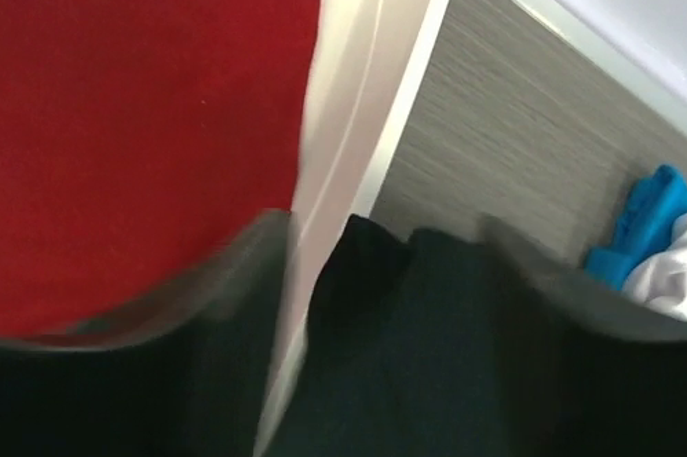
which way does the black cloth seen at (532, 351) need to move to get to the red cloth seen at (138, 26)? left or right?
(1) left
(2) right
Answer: (1) left
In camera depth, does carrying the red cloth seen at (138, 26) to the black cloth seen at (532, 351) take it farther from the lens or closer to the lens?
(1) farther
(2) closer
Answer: (2) closer
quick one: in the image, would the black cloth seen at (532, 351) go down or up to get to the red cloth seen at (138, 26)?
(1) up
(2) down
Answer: (1) up
